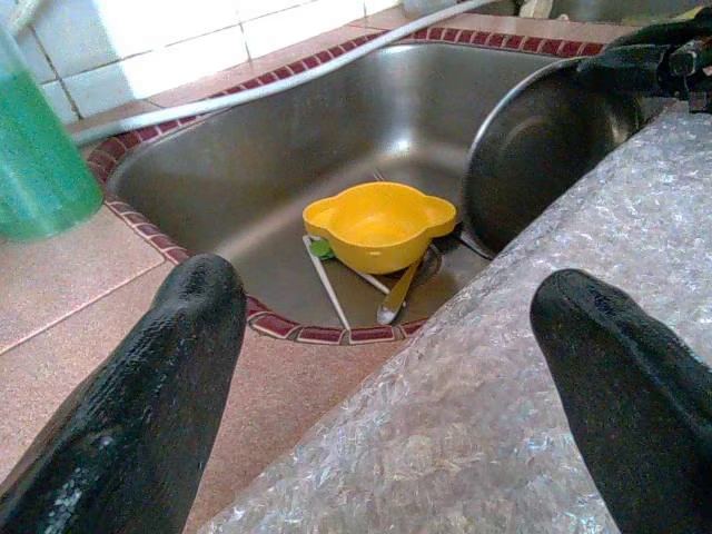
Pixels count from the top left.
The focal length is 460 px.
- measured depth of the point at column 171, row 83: 45 cm
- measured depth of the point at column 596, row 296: 8 cm
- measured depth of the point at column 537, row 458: 12 cm
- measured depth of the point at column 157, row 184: 38 cm
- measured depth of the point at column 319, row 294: 41 cm
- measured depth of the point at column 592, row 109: 33 cm
